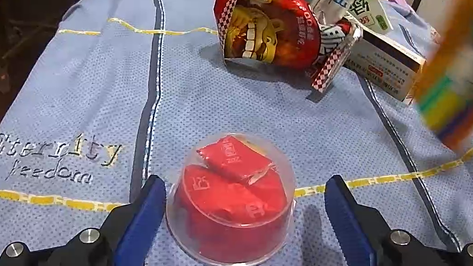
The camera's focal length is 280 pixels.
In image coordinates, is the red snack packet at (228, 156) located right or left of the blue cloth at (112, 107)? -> right
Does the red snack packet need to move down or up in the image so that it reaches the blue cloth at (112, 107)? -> up
